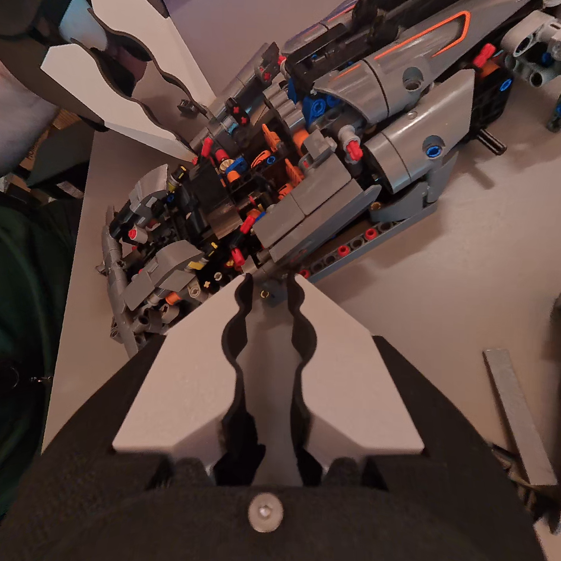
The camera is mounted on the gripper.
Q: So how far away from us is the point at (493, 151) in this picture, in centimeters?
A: around 15.0 centimeters
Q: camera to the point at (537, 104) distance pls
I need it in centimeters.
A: around 16.2 centimeters
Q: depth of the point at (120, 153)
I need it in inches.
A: around 11.7 inches
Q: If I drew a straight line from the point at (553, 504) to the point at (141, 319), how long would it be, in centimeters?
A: around 19.7 centimeters
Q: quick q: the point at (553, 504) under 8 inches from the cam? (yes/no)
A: yes
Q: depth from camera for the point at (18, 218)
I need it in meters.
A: around 0.307 meters
